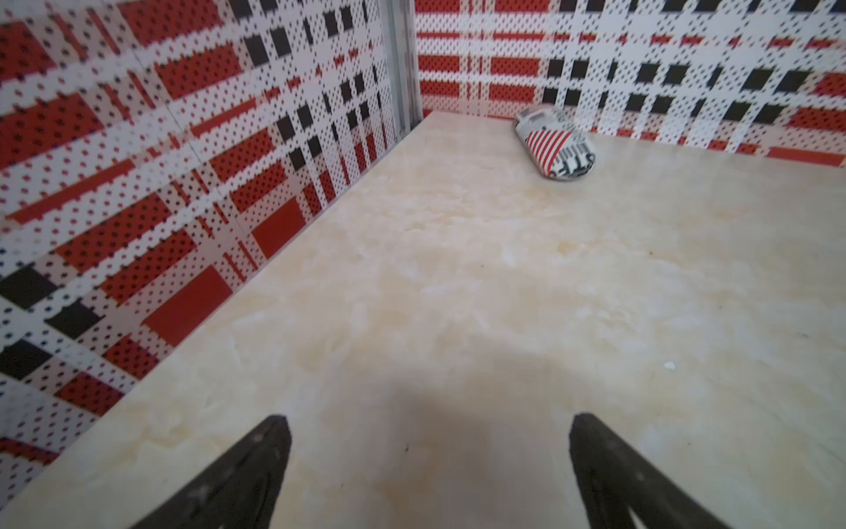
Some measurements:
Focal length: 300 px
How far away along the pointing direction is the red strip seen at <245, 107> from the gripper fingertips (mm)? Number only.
249
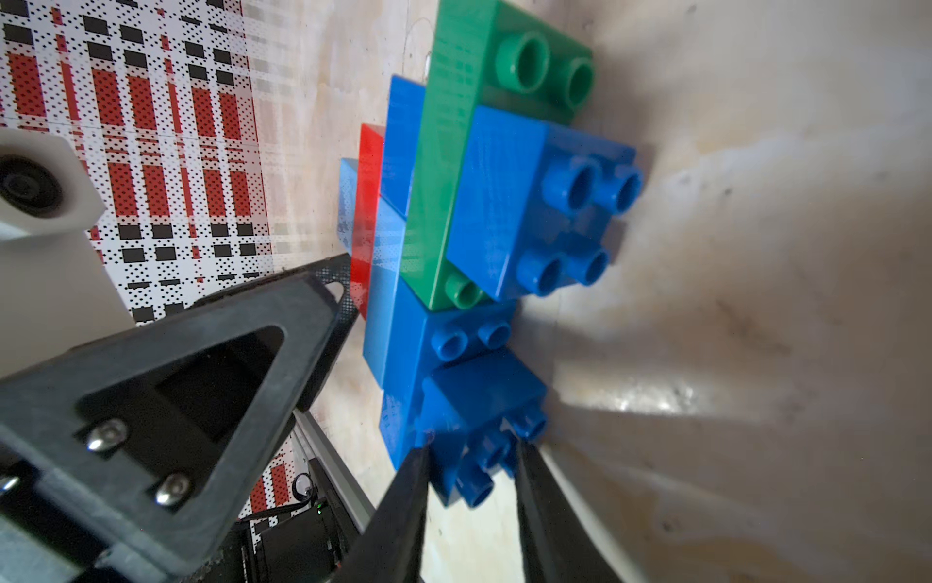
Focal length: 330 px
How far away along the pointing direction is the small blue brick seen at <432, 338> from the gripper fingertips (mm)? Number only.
9
